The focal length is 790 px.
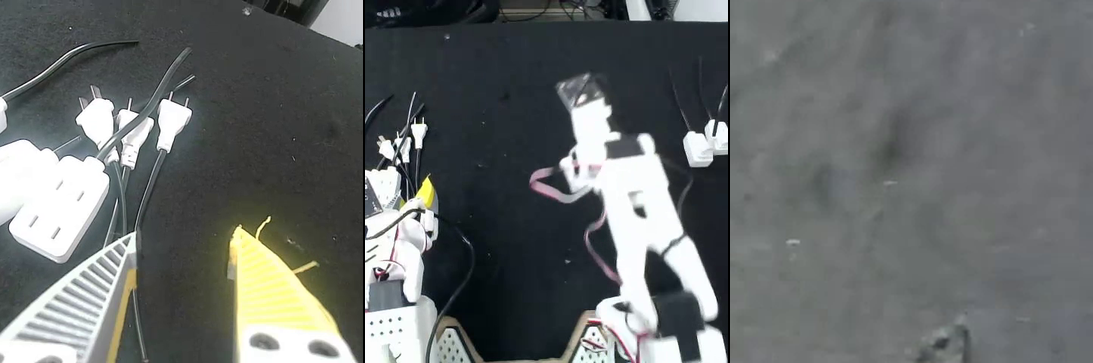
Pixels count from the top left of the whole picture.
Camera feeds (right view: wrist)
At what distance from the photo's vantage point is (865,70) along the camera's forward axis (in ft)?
0.609

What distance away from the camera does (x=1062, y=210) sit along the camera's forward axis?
18.3 cm

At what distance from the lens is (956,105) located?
184mm

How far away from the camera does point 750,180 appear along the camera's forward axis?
19.1 centimetres

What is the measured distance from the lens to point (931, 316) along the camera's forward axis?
7.42 inches

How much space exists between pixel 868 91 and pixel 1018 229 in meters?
0.046

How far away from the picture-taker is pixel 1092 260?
18.3cm

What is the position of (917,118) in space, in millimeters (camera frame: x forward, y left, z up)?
(185, -2, 15)

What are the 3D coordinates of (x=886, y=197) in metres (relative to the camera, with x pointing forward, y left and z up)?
(0.188, 0.006, -0.004)

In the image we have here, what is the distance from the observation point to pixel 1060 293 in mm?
184

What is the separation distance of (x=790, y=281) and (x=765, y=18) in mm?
60

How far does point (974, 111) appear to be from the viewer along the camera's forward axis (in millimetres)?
184
